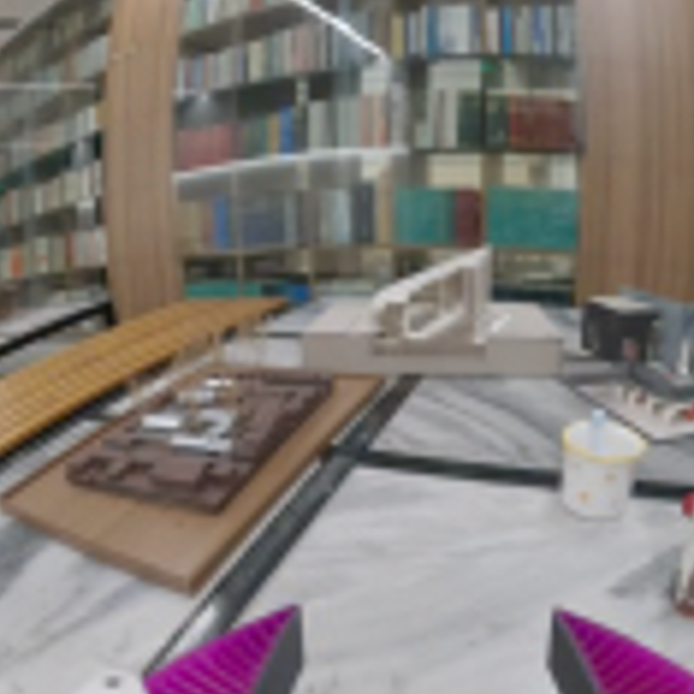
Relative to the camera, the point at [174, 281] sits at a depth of 311 centimetres.
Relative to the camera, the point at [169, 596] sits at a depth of 47 centimetres.
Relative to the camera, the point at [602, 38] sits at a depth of 189 centimetres.
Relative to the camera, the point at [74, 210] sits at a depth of 326 centimetres.
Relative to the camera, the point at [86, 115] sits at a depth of 306 centimetres.
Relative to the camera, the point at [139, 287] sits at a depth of 322 centimetres.
